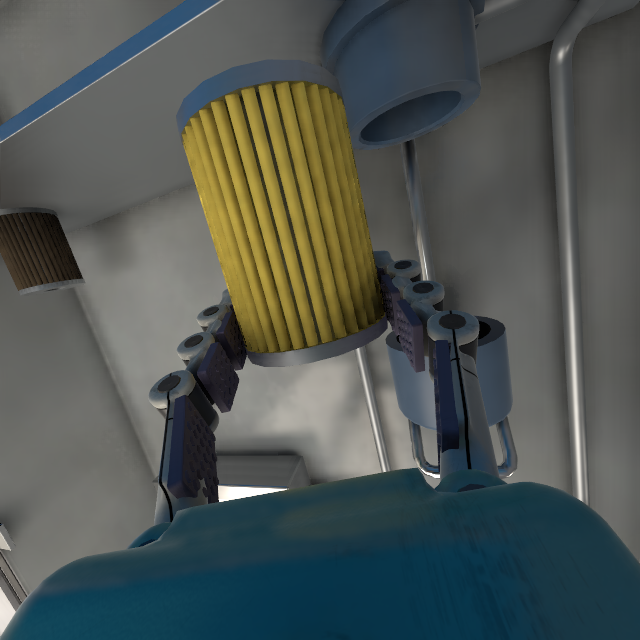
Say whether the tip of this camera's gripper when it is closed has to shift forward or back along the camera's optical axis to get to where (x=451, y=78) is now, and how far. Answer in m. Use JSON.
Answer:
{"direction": "forward", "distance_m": 0.023}

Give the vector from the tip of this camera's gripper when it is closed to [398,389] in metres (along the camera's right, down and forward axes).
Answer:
(0.076, 0.073, 0.109)

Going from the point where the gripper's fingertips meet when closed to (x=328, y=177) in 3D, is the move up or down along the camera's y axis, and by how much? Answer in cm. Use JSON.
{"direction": "up", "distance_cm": 4.1}

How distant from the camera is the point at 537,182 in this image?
0.303m

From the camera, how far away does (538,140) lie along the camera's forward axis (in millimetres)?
293

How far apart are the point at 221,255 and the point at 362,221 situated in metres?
0.060

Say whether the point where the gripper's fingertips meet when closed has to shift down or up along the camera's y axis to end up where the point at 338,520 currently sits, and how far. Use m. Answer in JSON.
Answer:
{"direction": "down", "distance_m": 0.038}

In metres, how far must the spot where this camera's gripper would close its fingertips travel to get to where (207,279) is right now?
0.352

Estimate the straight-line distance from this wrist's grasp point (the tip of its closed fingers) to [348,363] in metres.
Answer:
0.288

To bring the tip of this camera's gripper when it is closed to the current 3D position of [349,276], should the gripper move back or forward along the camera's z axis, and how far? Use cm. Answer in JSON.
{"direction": "back", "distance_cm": 3.9}

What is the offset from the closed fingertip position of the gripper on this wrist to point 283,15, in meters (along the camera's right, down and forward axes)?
(-0.017, -0.172, 0.022)

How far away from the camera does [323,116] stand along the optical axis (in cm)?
10.0

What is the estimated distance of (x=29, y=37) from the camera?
42.4 centimetres

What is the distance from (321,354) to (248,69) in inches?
3.79

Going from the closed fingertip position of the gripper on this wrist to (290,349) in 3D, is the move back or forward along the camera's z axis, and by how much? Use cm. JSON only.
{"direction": "back", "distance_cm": 3.8}

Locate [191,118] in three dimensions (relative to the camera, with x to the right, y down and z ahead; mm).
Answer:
(-45, -70, 100)

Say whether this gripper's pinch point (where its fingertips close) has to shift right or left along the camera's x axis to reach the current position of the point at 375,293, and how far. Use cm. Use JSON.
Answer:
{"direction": "right", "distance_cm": 2.9}

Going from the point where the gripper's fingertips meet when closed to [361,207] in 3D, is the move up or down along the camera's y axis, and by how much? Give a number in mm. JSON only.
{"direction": "up", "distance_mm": 36}

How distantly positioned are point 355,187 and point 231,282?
0.211 ft

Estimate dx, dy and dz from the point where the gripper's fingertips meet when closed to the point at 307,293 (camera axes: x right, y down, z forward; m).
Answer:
(0.000, 0.000, -0.041)
